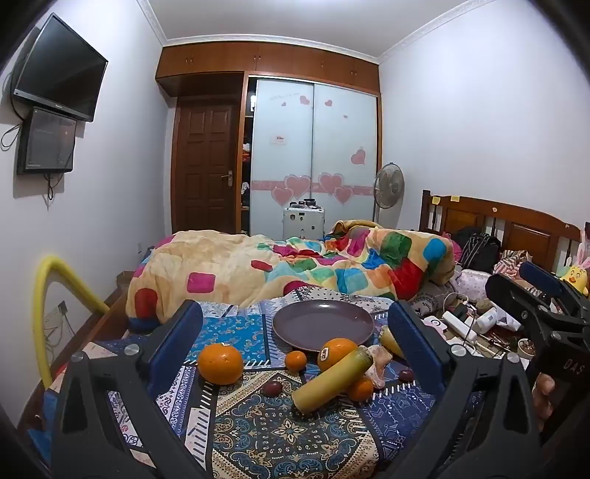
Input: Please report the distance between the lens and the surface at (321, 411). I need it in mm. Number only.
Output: 219
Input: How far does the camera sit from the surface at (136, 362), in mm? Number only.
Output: 55
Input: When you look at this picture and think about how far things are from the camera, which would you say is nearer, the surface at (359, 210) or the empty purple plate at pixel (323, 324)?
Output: empty purple plate at pixel (323, 324)
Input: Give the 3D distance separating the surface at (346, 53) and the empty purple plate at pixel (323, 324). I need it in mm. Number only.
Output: 2790
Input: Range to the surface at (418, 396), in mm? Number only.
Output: 218
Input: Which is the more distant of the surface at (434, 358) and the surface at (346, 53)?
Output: surface at (346, 53)
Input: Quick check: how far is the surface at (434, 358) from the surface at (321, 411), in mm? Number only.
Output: 230
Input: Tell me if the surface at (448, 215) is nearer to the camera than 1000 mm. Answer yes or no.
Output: No.
